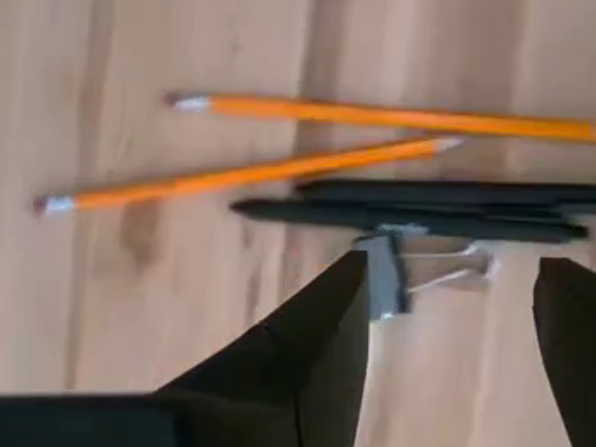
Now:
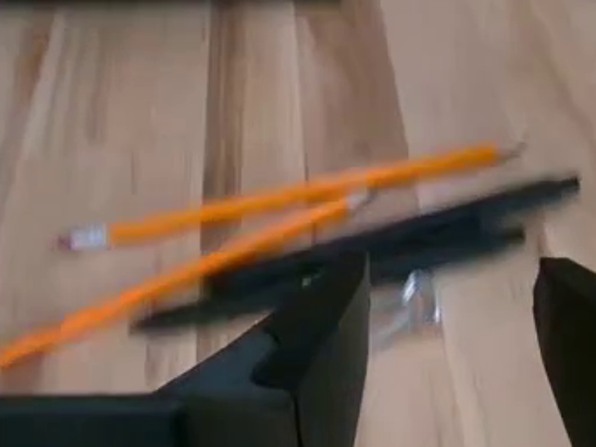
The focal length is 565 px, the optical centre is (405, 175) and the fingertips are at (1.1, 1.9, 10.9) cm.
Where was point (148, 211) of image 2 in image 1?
[247, 86]
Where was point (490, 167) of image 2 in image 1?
[587, 145]
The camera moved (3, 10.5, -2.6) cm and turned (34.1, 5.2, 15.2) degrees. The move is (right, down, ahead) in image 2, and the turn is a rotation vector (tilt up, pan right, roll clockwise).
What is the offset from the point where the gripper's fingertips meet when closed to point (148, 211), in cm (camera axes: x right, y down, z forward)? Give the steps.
Match in image 1: (247, 86)
Lens distortion: small
Corrected for the turn = (247, 86) rotated by (-34.1, -5.2, -15.2) degrees = (196, 502)
Shift in y = 502 - 211 = 291 px
Pixels from centre = 502 - 175 = 327 px
Depth = (focal length · move down - pixels from centre · move ahead) / shift = (565 · 10.5 - 327 · (-2.6)) / 291 = (5932.5 - (-850.2)) / 291 = 6782.7 / 291 = 23.3 cm
Right of the camera = (x - centre x) · depth / focal length = (148 - 405) · 23.3 / 565 = -10.6 cm
Down from the camera = (y - centre y) · depth / focal length = (211 - 175) · 23.3 / 565 = 1.5 cm
From the fingertips = (right, down, depth) - fingertips = (-10.6, 1.5, 23.3) - (1.1, 1.9, 10.9) = (-11.7, -0.4, 12.4) cm
Between the fingers? no
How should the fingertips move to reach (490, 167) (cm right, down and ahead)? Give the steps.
Match in image 1: (587, 145)
Lens distortion: small
Corrected for the turn = (587, 145) rotated by (-34.1, -5.2, -15.2) degrees = (584, 457)
Shift in y = 457 - 167 = 290 px
Pixels from centre = 457 - 175 = 282 px
Depth = (focal length · move down - pixels from centre · move ahead) / shift = (565 · 10.5 - 282 · (-2.6)) / 290 = (5932.5 - (-733.2)) / 290 = 6665.7 / 290 = 23.0 cm
Right of the camera = (x - centre x) · depth / focal length = (490 - 405) · 23.0 / 565 = 3.5 cm
Down from the camera = (y - centre y) · depth / focal length = (167 - 175) · 23.0 / 565 = -0.3 cm
From the fingertips = (right, down, depth) - fingertips = (3.5, -0.3, 23.0) - (1.1, 1.9, 10.9) = (2.4, -2.2, 12.1) cm
Between the fingers? no
